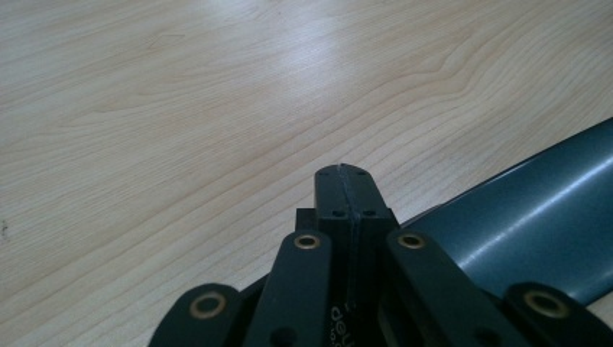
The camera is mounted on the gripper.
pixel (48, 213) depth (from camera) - 17cm
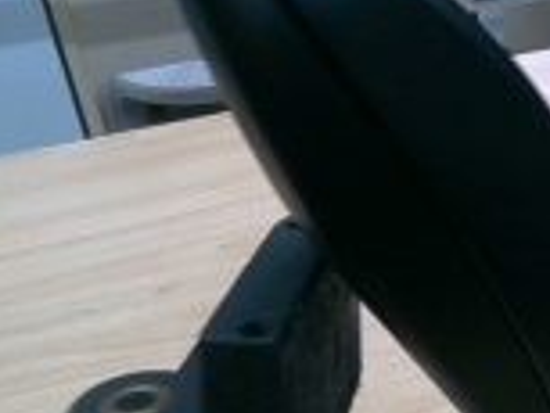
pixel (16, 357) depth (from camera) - 38cm
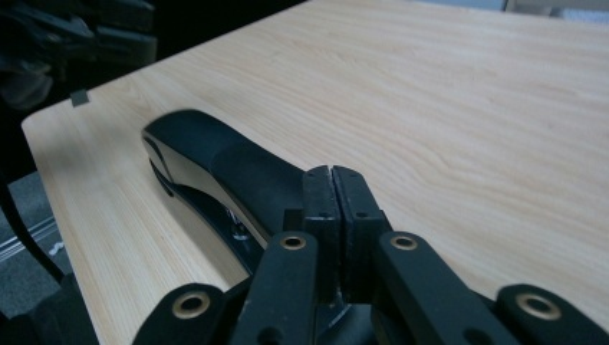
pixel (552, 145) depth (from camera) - 25cm
